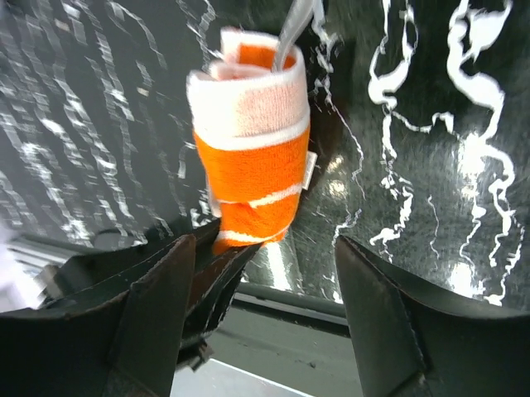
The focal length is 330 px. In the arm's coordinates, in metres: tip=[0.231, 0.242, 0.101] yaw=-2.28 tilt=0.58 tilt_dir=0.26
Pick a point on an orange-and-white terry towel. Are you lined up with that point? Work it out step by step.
Orange-and-white terry towel: at (249, 109)
Where the gripper would land: (331, 165)
Gap right in the picture ≈ -0.026 m
Gap up in the picture ≈ 0.050 m
Picture right, in the arm's axes = (cos(yaw), sin(yaw)) = (cos(-2.28), sin(-2.28)) = (-0.651, -0.759)
Picture up, in the arm's axes = (-sin(yaw), cos(yaw)) = (0.759, -0.651)
Move = gap right · picture right + gap up · picture up = -0.026 · (-0.651, -0.759) + 0.050 · (0.759, -0.651) = (0.055, -0.013) m
Goal = tip + move = (0.231, 0.242) + (0.055, -0.013) = (0.286, 0.229) m
Length of the move = √(0.055² + (-0.013)²) = 0.057 m
Lined up (within 0.02 m)? 0.057 ≥ 0.02, so no
